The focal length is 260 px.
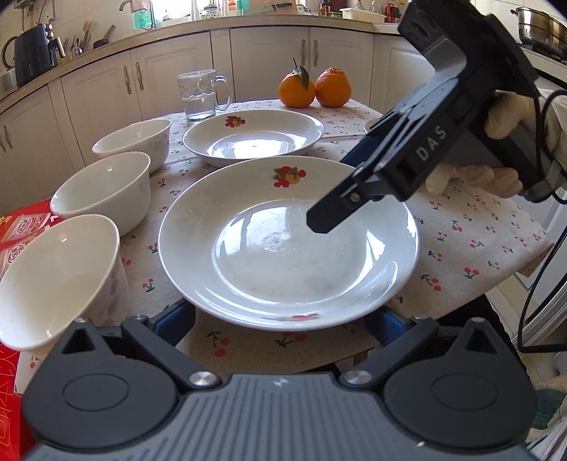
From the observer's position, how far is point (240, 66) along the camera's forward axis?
1012mm

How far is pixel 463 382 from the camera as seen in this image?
0.048 meters

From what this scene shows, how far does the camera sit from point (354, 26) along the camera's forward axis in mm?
952

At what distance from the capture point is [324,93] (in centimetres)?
49.5

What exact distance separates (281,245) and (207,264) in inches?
2.17

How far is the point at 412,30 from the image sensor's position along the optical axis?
0.134m

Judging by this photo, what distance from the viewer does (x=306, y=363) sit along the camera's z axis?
130mm

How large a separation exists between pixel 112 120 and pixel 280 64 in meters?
0.842

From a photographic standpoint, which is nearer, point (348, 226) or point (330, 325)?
point (330, 325)

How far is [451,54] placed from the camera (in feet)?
0.367

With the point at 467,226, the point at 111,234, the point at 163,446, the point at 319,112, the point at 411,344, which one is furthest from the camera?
the point at 319,112

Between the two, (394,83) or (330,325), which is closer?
(330,325)

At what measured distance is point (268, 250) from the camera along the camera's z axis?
19.1cm

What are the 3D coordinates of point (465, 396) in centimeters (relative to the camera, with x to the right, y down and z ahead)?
(4.5, 3.8, 4.4)

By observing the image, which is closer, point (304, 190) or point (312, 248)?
point (312, 248)

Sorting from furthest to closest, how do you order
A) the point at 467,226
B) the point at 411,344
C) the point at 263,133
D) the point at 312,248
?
1. the point at 263,133
2. the point at 467,226
3. the point at 312,248
4. the point at 411,344

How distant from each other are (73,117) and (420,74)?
1.601 metres

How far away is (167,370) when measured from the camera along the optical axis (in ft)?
0.206

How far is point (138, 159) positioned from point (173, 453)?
0.260 metres

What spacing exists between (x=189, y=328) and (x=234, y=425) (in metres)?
0.086

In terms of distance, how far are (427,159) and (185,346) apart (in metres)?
0.161

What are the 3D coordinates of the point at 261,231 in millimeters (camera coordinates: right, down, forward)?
(-15, -6, 206)

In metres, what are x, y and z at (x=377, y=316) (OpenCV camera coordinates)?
(0.046, 0.037, 0.116)
